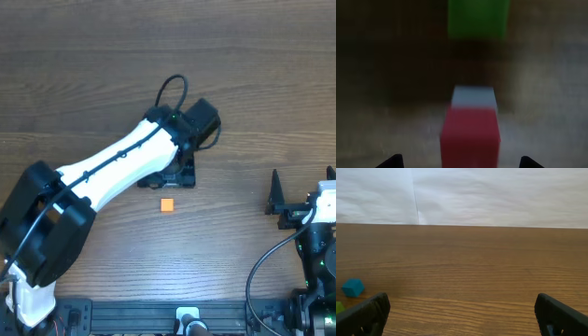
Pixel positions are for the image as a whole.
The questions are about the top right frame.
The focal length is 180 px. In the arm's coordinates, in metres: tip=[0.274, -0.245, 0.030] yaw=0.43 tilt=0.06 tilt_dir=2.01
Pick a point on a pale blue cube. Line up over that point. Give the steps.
Pale blue cube: pixel (474, 98)
Going straight down, the gripper lands at: (459, 166)
Offset right in the image ~ 0.007 m
Offset up in the image ~ 0.030 m
Image right, in the arm's axes = (cos(yaw), sin(yaw)) = (cos(0.43), sin(0.43)) = (0.909, 0.417)
Image up, in the arm's axes = (-sin(yaw), cos(yaw)) = (-0.417, 0.909)
Move = offset right * image right + offset up * image up = 0.007 * (0.909, 0.417) + 0.030 * (-0.417, 0.909) = (-0.006, 0.030) m
Target = tip + move = (0.274, -0.245) + (-0.006, 0.030) = (0.268, -0.215) m
Distance to move = sqrt((-0.006)**2 + 0.030**2) = 0.031 m
Lined up already (within 0.02 m)? 0.031 >= 0.02, so no
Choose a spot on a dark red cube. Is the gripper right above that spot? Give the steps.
Dark red cube: pixel (469, 145)
Going straight down, the gripper lands at: (459, 166)
Offset right in the image ~ 0.005 m
Offset up in the image ~ 0.024 m
Image right, in the arm's axes = (cos(yaw), sin(yaw)) = (cos(0.43), sin(0.43)) = (0.909, 0.417)
Image up, in the arm's axes = (-sin(yaw), cos(yaw)) = (-0.417, 0.909)
Move = offset right * image right + offset up * image up = 0.005 * (0.909, 0.417) + 0.024 * (-0.417, 0.909) = (-0.005, 0.024) m
Target = tip + move = (0.274, -0.245) + (-0.005, 0.024) = (0.269, -0.221) m
Distance to move = sqrt((-0.005)**2 + 0.024**2) = 0.025 m
Lined up (within 0.02 m)? 0.025 >= 0.02, so no
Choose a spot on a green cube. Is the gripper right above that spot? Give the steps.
Green cube: pixel (478, 19)
Going straight down, the gripper lands at: (459, 166)
Offset right in the image ~ 0.008 m
Offset up in the image ~ 0.072 m
Image right, in the arm's axes = (cos(yaw), sin(yaw)) = (cos(0.43), sin(0.43)) = (0.909, 0.417)
Image up, in the arm's axes = (-sin(yaw), cos(yaw)) = (-0.417, 0.909)
Move = offset right * image right + offset up * image up = 0.008 * (0.909, 0.417) + 0.072 * (-0.417, 0.909) = (-0.023, 0.069) m
Target = tip + move = (0.274, -0.245) + (-0.023, 0.069) = (0.251, -0.176) m
Distance to move = sqrt((-0.023)**2 + 0.069**2) = 0.073 m
Lined up (within 0.02 m)? 0.073 >= 0.02, so no
